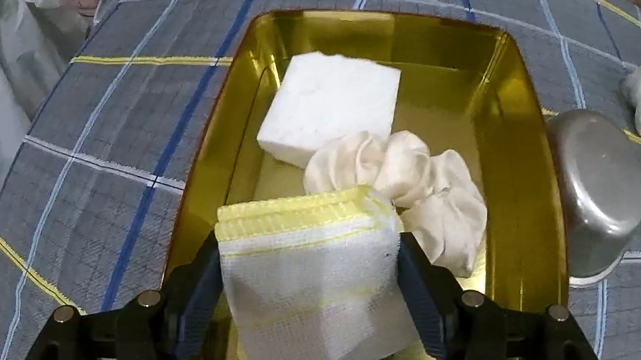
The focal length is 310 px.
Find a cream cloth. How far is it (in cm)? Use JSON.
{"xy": [444, 217], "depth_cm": 12.4}
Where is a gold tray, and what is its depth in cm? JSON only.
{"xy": [467, 95], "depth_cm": 19.8}
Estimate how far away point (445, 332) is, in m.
0.063
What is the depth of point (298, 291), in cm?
9.7
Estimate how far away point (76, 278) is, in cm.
15.8
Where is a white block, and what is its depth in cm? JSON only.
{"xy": [328, 97], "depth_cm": 17.4}
